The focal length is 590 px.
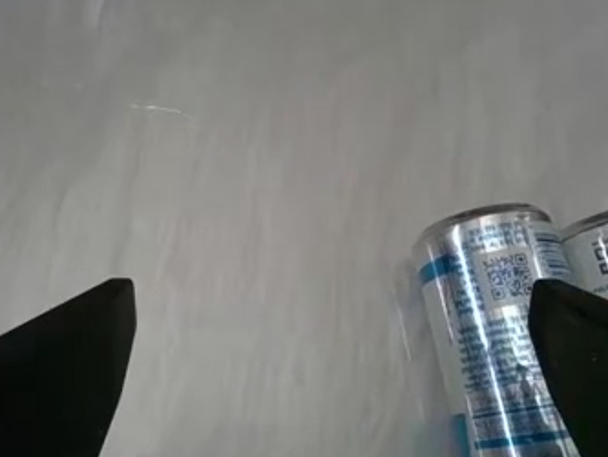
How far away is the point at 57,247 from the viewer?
239 millimetres

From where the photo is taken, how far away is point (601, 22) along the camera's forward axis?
1.057ft

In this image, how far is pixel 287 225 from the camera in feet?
0.840

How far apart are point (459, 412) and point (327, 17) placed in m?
0.200

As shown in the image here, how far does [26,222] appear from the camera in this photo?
24.1cm

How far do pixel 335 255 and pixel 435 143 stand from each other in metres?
0.076

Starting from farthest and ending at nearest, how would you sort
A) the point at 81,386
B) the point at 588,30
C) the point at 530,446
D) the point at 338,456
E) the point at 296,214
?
the point at 588,30 → the point at 296,214 → the point at 338,456 → the point at 530,446 → the point at 81,386

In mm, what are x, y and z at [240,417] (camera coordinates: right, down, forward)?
(-24, 71, 225)

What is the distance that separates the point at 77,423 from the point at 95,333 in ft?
0.041

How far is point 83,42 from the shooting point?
0.909 feet

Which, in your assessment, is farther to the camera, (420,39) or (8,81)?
(420,39)

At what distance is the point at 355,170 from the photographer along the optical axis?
0.270m

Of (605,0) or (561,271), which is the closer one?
(561,271)

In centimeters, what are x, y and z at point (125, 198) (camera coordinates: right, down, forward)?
(-7.7, -1.3, 25.1)

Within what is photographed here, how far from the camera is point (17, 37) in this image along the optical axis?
274 millimetres

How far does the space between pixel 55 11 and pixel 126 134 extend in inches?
3.17

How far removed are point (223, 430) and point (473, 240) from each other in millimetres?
115

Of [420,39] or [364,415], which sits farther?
[420,39]

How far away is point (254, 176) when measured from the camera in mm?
263

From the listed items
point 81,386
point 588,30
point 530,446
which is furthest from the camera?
point 588,30

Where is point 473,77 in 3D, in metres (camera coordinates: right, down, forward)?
(0.085, -0.076, 0.297)

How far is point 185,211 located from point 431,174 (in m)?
0.113

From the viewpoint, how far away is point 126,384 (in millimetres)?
223
